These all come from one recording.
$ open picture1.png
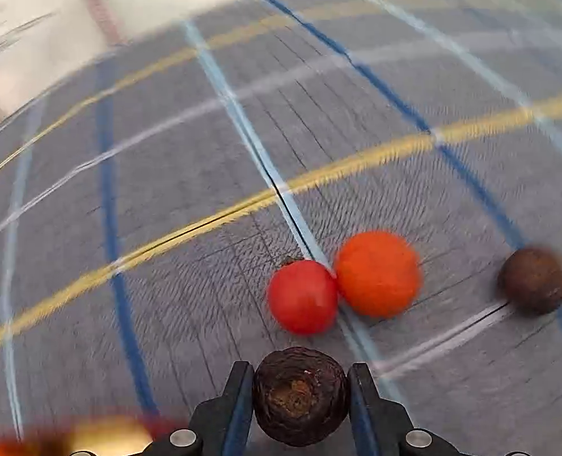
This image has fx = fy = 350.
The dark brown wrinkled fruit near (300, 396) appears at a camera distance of 10 centimetres.
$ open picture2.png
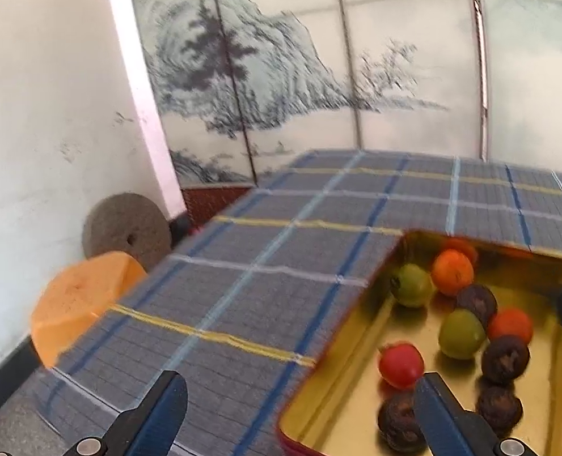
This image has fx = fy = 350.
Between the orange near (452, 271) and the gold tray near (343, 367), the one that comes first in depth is the gold tray.
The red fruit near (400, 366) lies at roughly 21 centimetres from the camera.
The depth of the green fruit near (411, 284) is 27 centimetres.
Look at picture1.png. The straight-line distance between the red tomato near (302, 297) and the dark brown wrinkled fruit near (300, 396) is 4 centimetres.
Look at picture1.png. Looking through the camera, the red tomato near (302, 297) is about 13 centimetres away.
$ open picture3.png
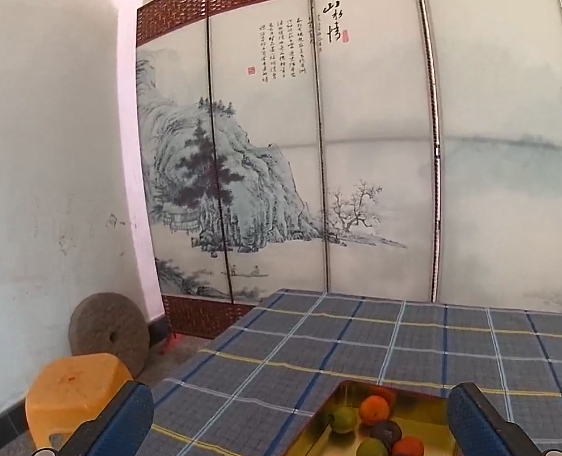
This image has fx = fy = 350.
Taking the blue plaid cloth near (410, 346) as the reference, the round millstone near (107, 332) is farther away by 93 centimetres.
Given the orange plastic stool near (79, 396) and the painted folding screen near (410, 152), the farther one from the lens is the painted folding screen.
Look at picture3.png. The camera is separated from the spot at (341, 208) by 133 centimetres.
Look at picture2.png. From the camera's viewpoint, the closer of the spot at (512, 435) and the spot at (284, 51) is the spot at (512, 435).
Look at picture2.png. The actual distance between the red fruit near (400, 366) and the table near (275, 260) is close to 22 centimetres.
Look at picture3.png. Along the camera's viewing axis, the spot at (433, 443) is 34 centimetres out.
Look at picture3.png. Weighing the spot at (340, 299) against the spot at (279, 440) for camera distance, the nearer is the spot at (279, 440).
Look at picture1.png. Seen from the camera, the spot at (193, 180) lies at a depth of 20 centimetres.
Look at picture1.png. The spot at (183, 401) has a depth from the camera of 14 centimetres.
